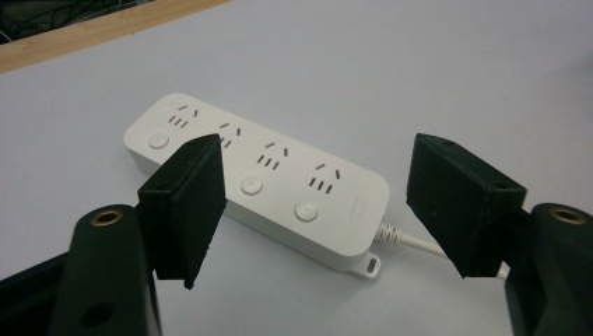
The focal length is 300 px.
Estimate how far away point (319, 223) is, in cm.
19.6
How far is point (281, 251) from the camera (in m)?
0.22
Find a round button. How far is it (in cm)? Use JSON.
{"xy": [252, 185], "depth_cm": 20.8}
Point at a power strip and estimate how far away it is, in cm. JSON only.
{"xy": [309, 199], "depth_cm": 20.5}
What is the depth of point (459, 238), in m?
0.08
